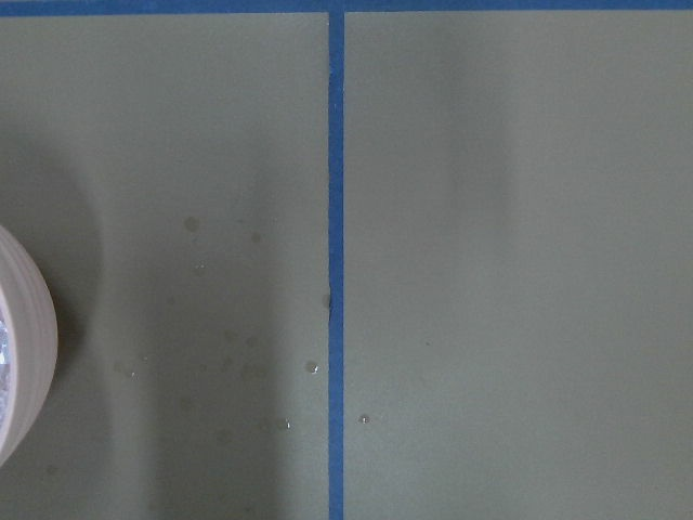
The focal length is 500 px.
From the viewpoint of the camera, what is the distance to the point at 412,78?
1.062ft

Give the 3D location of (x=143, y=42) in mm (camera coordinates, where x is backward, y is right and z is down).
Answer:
(-324, -133, -140)

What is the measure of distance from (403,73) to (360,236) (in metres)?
0.109

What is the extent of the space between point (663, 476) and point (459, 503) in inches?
5.46

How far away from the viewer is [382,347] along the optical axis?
33.4 centimetres

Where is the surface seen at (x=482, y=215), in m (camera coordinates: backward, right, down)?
(-0.328, 0.088, -0.028)

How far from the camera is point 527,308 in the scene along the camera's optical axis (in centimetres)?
33.1

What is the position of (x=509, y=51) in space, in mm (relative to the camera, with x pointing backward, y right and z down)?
(-322, 104, -133)

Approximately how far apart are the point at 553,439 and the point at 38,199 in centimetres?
37.8

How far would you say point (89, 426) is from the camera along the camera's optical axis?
33.8cm

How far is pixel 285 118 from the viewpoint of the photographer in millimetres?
326

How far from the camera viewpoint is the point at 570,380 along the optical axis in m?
0.333

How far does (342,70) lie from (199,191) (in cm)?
12.2

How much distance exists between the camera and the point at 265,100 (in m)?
0.326

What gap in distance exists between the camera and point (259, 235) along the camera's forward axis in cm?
33.1

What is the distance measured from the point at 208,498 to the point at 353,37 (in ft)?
1.055

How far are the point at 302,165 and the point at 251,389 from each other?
153 millimetres

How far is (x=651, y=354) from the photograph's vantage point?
332mm
